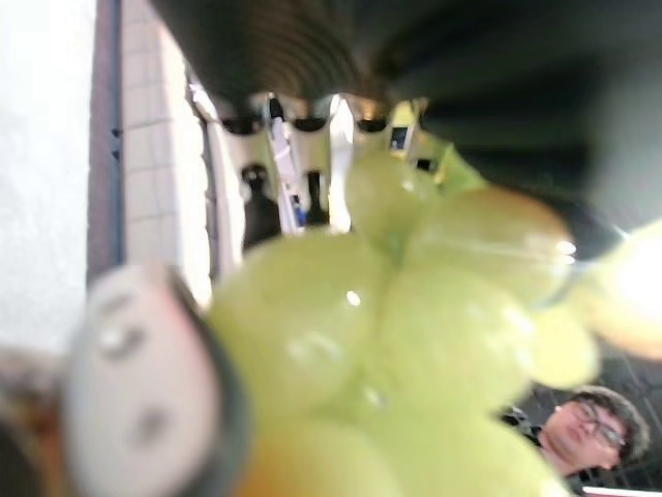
What's the distance to pixel (520, 141) from the camera position? Tell me briefly.
Roughly 1.9 inches from the viewpoint.
Can you tell how far pixel (133, 413) is from the camera? Answer in a sentence.
It's 2.2 inches away.
For this photo, is pixel (614, 92) or pixel (356, 144) closer to the camera? Tell me briefly.
Pixel (614, 92), it seems.
What is the distance between the camera and pixel (343, 224)? Tell me briefly.
Close to 4.1 inches.
